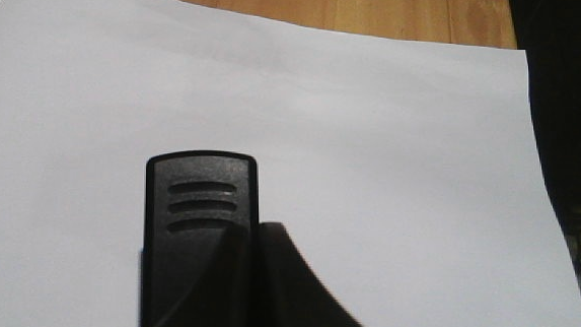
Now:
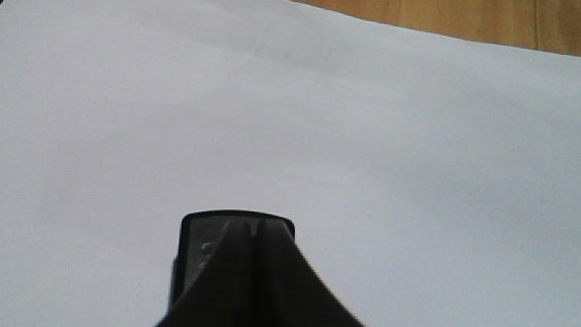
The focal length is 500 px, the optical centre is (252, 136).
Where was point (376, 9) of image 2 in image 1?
[315, 17]
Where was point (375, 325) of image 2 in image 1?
[326, 271]
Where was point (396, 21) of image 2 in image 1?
[333, 26]
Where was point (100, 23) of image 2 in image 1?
[74, 39]
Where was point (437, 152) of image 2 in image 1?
[371, 130]
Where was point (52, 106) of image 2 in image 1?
[33, 111]
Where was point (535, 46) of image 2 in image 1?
[450, 40]
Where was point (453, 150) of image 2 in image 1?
[384, 127]
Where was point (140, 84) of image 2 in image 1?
[112, 89]
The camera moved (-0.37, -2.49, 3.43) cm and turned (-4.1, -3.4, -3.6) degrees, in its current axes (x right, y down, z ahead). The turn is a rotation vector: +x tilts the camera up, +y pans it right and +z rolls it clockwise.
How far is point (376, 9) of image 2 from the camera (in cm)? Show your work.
Match in image 1: (315, 17)
Lens distortion: small
Corrected for the turn = (315, 17) rotated by (4.1, 3.4, 3.6) degrees = (356, -18)
Shift in y = -18 − 9 = -27 px
Pixels from centre = -18 − 136 = -154 px
Depth = (focal length × move down − pixels from centre × move ahead) / shift = (500 × (-2.49) − (-154) × 3.43) / (-27) = (-1245 − (-528.22)) / (-27) = -716.78 / (-27) = 26.5 cm
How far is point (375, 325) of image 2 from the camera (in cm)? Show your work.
Match in image 1: (326, 271)
Lens distortion: small
Corrected for the turn = (326, 271) rotated by (4.1, 3.4, 3.6) degrees = (348, 240)
Shift in y = 240 − 325 = -85 px
Pixels from centre = 240 − 136 = 104 px
Depth = (focal length × move down − pixels from centre × move ahead) / shift = (500 × (-2.49) − 104 × 3.43) / (-85) = (-1245 − 356.72) / (-85) = -1601.72 / (-85) = 18.8 cm
